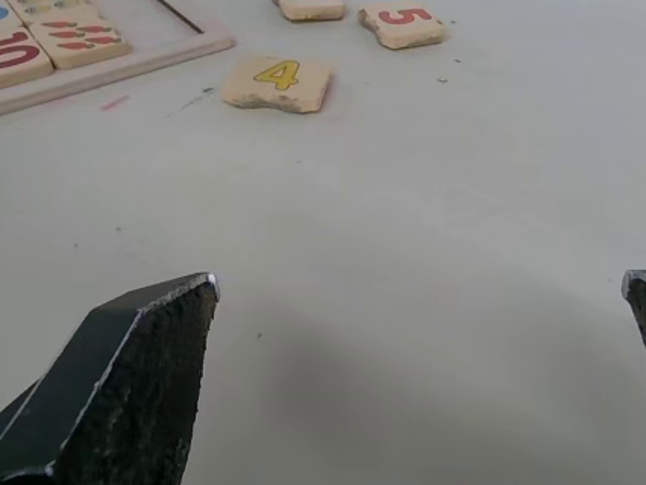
Q: What's the camera depth reading for point (310, 284)? Report lengths in inches. Round it. Format: JSON
A: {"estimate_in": 6}
Q: Distance, point (141, 361) to point (310, 284)? Report lengths in inches. Round it. Format: JSON
A: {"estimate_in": 3}
Q: Give me the range from the camera to point (401, 118). Report lengths in inches. Round it. Format: JSON
A: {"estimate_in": 8}
Q: Along the viewing direction, how far away is point (296, 144)? Report lengths in inches. Round it. Format: JSON
A: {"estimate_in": 7}
